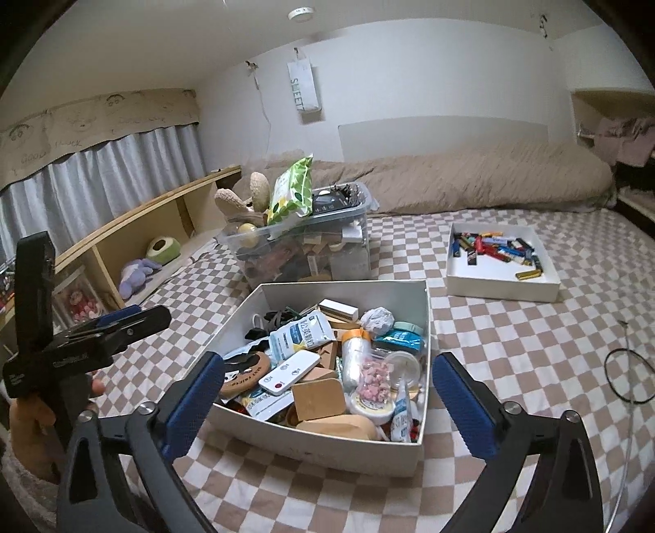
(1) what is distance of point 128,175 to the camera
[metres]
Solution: 0.84
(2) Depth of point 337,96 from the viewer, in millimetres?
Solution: 1016
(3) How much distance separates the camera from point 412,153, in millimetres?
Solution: 1091
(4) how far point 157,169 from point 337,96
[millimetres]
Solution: 1002
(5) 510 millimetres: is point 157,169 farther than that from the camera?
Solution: Yes.
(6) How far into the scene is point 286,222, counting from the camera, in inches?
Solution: 21
